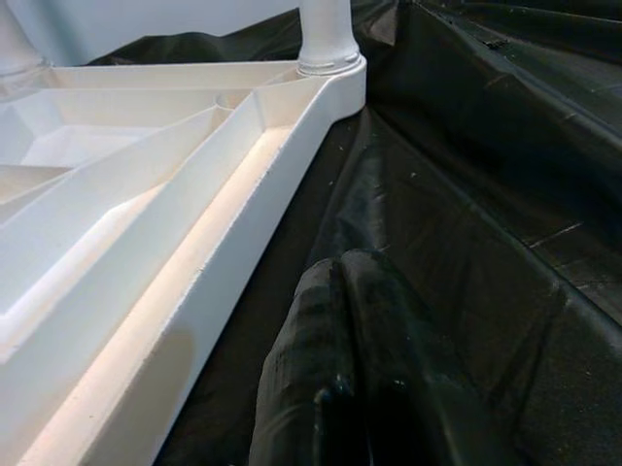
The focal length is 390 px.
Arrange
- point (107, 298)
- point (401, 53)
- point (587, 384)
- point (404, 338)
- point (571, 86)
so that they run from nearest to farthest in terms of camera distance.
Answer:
point (404, 338)
point (587, 384)
point (107, 298)
point (571, 86)
point (401, 53)

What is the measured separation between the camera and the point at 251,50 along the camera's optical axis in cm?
39.6

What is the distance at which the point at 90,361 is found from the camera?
15.8 centimetres

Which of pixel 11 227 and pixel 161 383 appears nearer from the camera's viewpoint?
pixel 161 383

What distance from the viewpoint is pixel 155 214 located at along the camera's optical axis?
0.191m

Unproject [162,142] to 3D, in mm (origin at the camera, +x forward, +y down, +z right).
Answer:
(252, -56, -96)

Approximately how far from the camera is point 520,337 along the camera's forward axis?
0.432 ft

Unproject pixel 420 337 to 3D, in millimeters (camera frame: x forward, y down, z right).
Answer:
(61, 17, 17)

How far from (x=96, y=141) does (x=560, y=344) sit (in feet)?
1.153

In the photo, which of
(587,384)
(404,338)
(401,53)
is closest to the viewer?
(404,338)

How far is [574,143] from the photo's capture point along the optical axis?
0.184 metres

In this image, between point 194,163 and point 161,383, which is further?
point 194,163

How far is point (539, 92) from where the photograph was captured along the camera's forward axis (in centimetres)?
21.9

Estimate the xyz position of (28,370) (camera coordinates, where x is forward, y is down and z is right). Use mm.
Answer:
(133, 47, -96)

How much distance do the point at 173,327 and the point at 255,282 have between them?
0.057m

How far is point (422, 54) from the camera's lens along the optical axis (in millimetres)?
302

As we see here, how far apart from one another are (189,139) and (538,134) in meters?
0.208

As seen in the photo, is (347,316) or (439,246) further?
(439,246)

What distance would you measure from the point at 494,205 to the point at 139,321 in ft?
0.595

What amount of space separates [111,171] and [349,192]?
0.142m

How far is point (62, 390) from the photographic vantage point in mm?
146

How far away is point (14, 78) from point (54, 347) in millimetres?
326

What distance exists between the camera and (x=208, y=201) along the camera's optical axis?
23.5 centimetres
